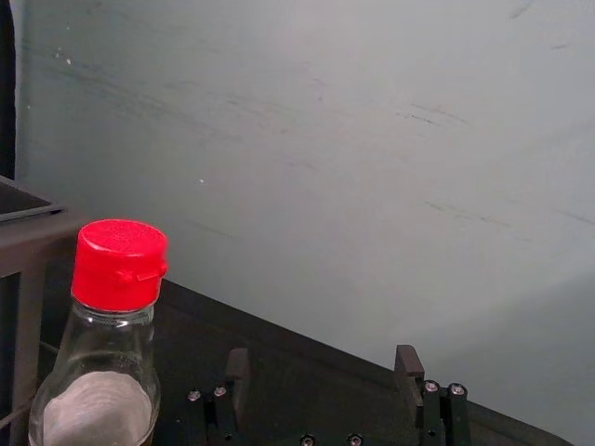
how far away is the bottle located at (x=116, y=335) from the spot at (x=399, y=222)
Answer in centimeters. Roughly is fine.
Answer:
57
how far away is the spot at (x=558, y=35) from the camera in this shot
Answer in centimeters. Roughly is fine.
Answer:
52
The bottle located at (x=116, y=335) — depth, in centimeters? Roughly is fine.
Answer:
13
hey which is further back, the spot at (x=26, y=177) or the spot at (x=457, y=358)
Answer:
spot at (x=26, y=177)
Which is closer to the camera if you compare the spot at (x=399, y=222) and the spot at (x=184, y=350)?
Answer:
spot at (x=184, y=350)
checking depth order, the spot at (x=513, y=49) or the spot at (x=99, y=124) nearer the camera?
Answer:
spot at (x=513, y=49)
